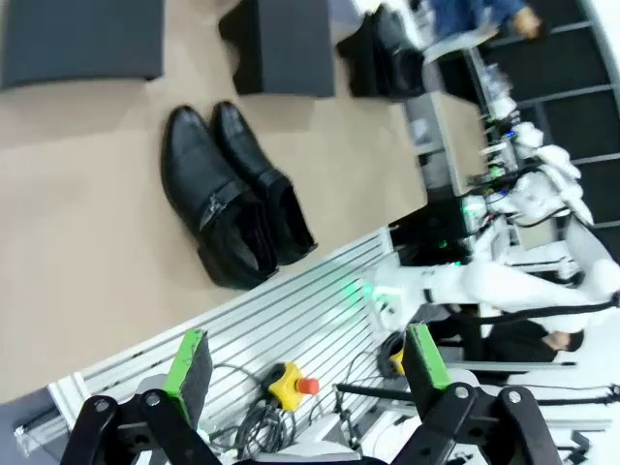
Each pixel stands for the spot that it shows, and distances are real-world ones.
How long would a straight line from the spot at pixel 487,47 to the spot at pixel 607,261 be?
around 468.8cm
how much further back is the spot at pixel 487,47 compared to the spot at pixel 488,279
around 321.6cm
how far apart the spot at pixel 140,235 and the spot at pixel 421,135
around 186.3cm
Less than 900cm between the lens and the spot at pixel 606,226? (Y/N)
Y
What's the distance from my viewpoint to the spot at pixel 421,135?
around 194.4cm
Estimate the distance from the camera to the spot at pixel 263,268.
around 45.2cm
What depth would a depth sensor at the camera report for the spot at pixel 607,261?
around 64.2cm
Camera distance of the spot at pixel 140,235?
around 41.6cm
